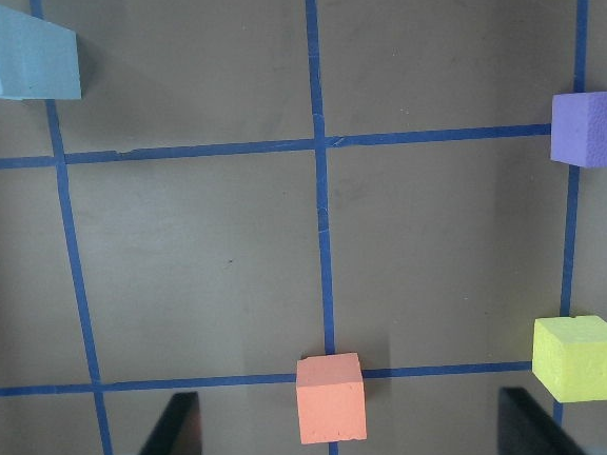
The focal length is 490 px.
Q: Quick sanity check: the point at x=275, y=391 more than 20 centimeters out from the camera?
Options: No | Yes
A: Yes
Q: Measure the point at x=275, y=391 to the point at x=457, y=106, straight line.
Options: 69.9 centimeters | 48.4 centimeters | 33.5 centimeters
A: 33.5 centimeters
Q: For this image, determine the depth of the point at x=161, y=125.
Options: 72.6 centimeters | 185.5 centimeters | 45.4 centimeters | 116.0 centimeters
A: 45.4 centimeters
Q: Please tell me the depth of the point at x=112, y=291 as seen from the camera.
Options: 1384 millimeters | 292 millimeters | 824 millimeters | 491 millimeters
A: 491 millimeters
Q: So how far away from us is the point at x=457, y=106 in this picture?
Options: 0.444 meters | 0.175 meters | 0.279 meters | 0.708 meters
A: 0.444 meters
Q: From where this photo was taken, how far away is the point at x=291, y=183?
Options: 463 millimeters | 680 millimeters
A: 463 millimeters
